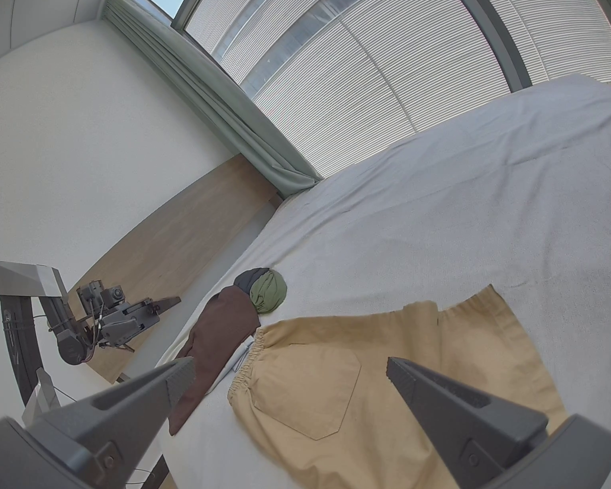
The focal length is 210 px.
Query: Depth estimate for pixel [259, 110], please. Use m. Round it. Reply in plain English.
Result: Relative to the camera, pixel [259, 110] sits at a depth of 1.12 metres.
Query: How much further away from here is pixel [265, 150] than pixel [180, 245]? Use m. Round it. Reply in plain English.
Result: Along the depth axis, pixel [265, 150] lies beyond pixel [180, 245] by 0.33 metres.
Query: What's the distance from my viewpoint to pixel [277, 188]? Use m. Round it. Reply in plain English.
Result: From the viewpoint of this photo, pixel [277, 188] is 1.42 metres away.
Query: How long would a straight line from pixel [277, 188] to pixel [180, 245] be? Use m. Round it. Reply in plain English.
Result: The Euclidean distance from pixel [277, 188] to pixel [180, 245] measures 0.77 metres.
